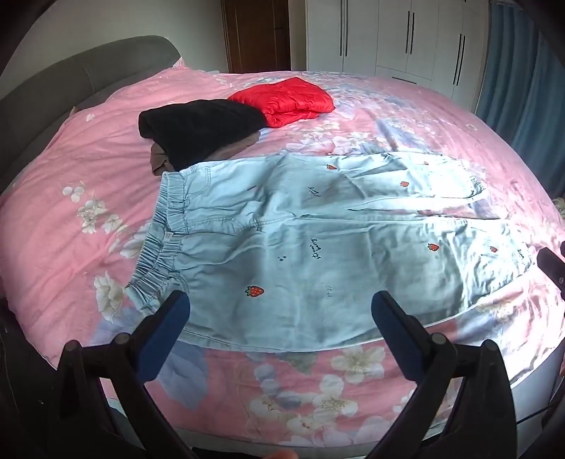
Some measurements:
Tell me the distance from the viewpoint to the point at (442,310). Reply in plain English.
It's about 7.5 inches away.
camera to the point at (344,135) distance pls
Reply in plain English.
The point at (344,135) sits about 18.7 inches away.
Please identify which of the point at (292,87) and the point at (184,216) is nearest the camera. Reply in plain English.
The nearer one is the point at (184,216).
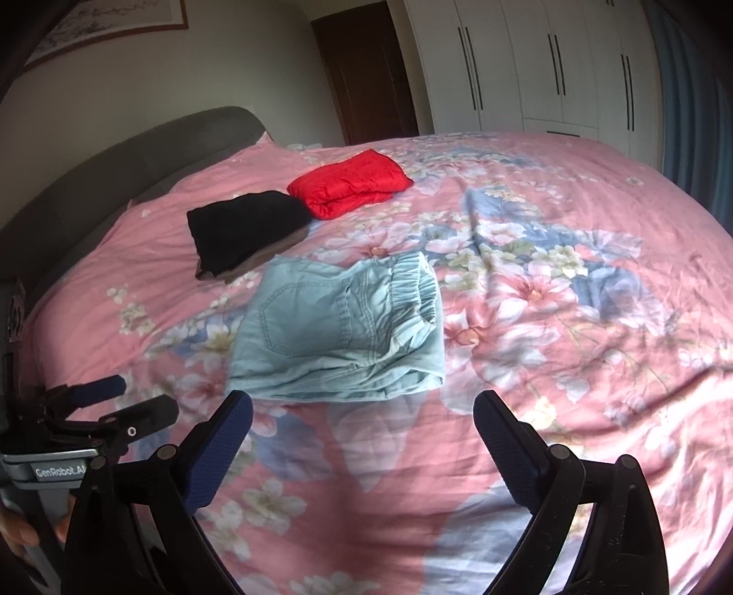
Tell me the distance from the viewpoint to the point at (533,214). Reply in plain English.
It's about 16.4 inches away.
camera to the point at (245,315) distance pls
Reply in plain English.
The point at (245,315) sits about 12.7 inches away.
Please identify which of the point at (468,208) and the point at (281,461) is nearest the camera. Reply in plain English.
The nearer one is the point at (281,461).
